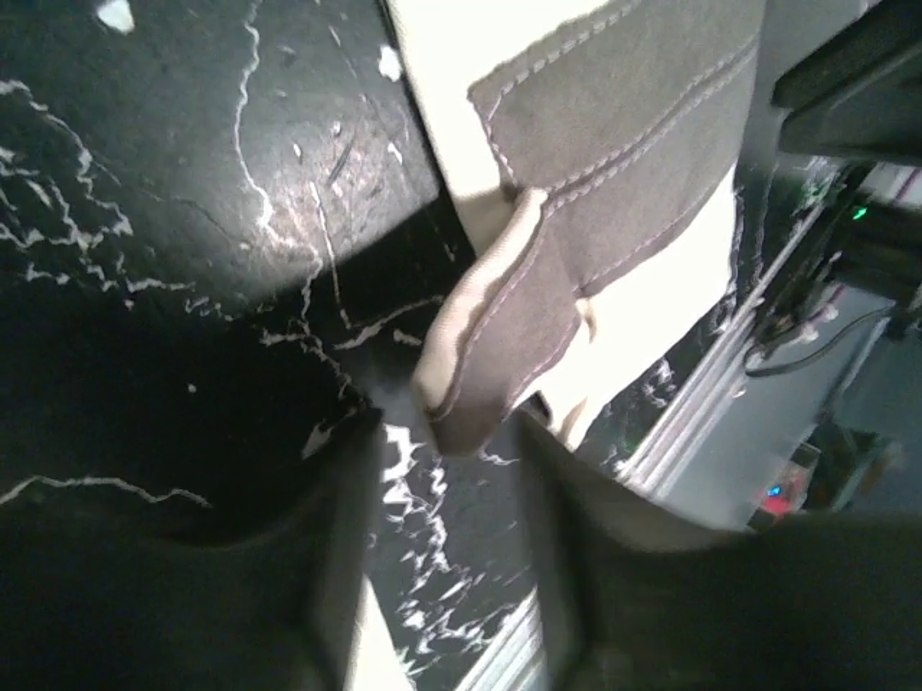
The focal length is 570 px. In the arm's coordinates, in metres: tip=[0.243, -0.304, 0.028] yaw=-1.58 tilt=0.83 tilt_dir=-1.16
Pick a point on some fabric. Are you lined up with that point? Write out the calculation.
Fabric: pixel (591, 121)
Spot straight below the gripper: (447, 421)
Gap right in the image ≈ 0.047 m
Gap up in the image ≈ 0.068 m
Image right, in the arm's axes = (cos(yaw), sin(yaw)) = (cos(-1.58), sin(-1.58)) = (-0.009, -1.000)
Image up, in the arm's axes = (-sin(yaw), cos(yaw)) = (1.000, -0.009)
Move = gap right × image right + gap up × image up = 0.047 × (-0.009, -1.000) + 0.068 × (1.000, -0.009) = (0.068, -0.048) m
Goal = tip + move = (0.243, -0.304) + (0.068, -0.048) = (0.311, -0.352) m
Length of the move = √(0.068² + (-0.048)²) = 0.083 m
Lined up (within 0.02 m)? 0.083 ≥ 0.02, so no
